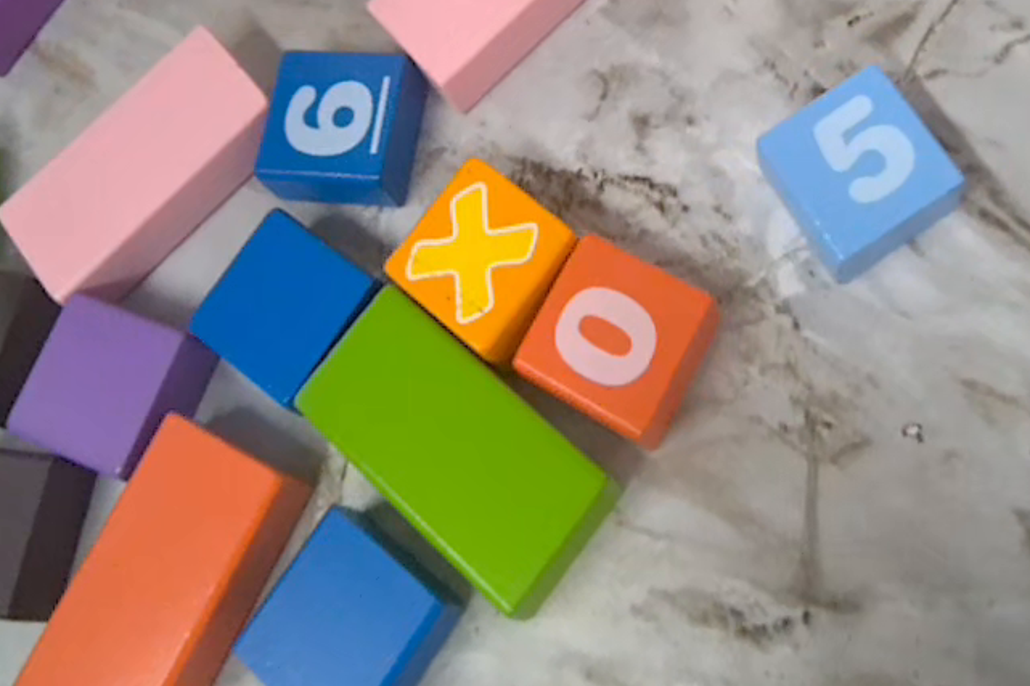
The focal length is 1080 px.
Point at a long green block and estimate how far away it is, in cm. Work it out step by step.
Position in the image: (434, 428)
Opposite edges: (339, 344), (571, 559)
Apparent size = √((571 - 339)² + (559 - 344)²) = 316 px
Real size ≈ 6.0 cm
Distance from the camera = focal length · real size / apparent size = 1080 · 6.0 / 316 = 20.5 cm
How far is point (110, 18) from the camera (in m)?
0.272
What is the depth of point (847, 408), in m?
0.209
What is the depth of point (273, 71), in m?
0.258
